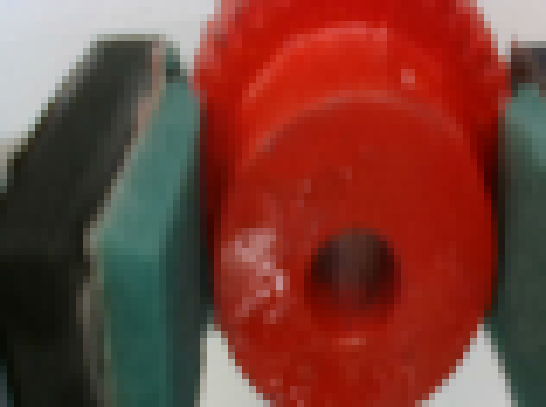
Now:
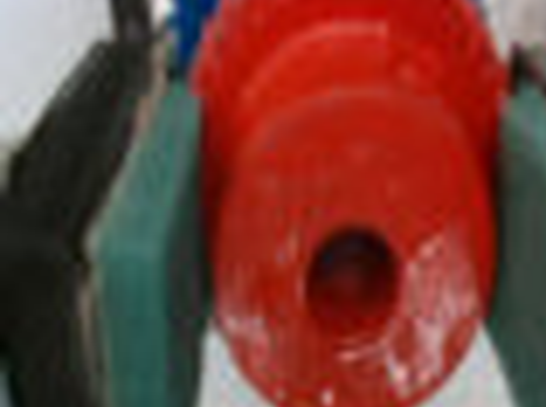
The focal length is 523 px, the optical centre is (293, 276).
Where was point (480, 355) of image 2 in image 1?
out of view
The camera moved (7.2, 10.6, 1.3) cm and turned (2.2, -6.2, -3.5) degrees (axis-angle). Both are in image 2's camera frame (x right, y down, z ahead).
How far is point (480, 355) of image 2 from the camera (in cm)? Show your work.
In image 1: out of view, so can't triangulate
Depth by eye: about 30.9 cm
